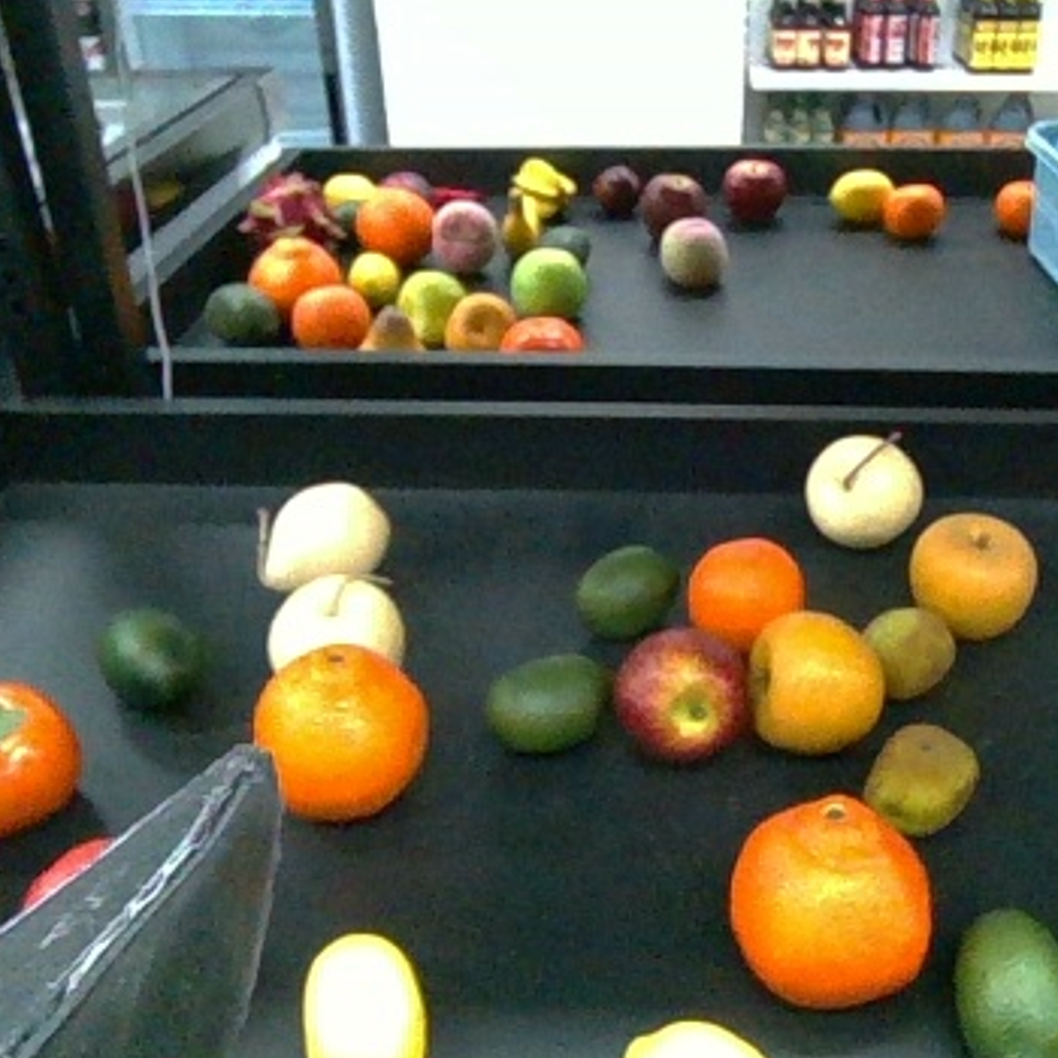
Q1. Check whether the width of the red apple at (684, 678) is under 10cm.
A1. yes

